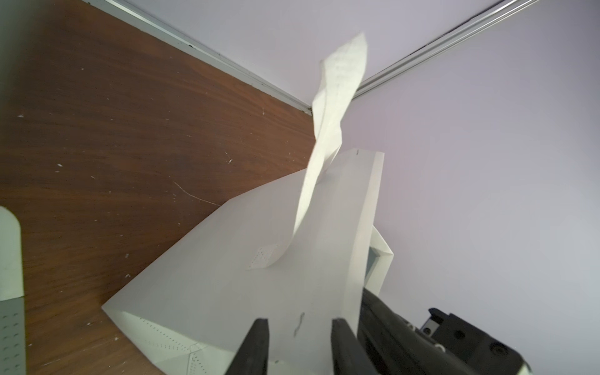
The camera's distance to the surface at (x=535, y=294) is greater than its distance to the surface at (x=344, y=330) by 16.6 inches.
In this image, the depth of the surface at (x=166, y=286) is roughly 8.4 inches.
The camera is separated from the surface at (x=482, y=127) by 22.0 inches.
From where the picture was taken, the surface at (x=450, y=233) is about 23.8 inches away.
